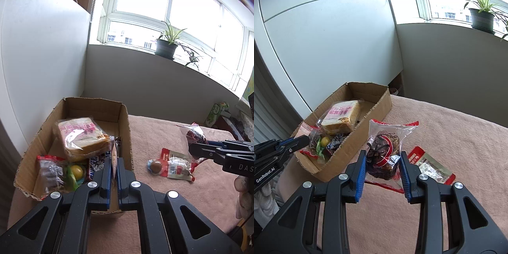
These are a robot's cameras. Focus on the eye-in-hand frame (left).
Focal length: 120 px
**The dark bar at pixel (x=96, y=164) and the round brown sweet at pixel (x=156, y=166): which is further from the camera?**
round brown sweet

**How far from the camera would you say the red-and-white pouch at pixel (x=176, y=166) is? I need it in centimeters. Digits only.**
25.8

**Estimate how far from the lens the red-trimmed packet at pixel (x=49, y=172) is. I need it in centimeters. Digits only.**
15.1

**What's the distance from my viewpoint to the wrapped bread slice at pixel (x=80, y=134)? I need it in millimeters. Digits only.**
206

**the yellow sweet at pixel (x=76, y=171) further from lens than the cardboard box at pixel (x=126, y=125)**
No

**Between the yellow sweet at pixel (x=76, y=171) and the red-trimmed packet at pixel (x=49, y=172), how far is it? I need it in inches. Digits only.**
1.8

